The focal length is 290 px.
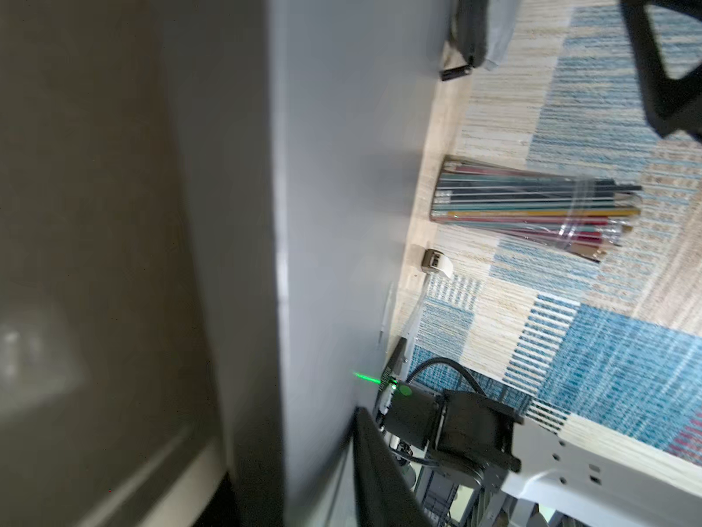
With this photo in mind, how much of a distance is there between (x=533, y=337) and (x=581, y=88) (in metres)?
0.399

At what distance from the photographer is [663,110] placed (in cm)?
20.9

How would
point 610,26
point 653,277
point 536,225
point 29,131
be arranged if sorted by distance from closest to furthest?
point 29,131
point 536,225
point 610,26
point 653,277

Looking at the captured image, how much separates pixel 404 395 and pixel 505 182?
27.0 centimetres

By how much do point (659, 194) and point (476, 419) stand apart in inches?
16.17

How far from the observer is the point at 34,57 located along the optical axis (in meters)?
0.031

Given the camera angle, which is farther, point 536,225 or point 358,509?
point 536,225

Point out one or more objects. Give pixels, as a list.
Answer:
- dark laptop [320,229]

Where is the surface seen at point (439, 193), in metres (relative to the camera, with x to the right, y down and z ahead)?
(0.108, -0.082, 0.376)

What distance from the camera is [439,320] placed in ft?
2.220

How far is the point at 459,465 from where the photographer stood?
1.089ft

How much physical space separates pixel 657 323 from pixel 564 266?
5.74 inches

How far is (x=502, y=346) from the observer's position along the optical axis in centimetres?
63.4

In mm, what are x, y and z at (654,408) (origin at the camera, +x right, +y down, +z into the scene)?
(510, 229, 557)

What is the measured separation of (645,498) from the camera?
0.305 m

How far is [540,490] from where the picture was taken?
31.5 centimetres

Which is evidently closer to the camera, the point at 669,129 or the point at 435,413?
the point at 669,129

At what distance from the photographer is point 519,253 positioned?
563 millimetres
